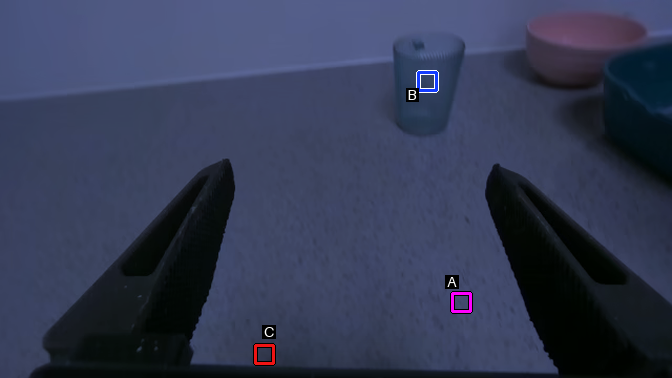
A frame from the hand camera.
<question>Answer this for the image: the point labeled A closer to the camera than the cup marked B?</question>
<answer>Yes</answer>
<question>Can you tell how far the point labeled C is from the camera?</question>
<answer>0.269 m</answer>
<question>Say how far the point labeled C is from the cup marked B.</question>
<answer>0.330 m</answer>
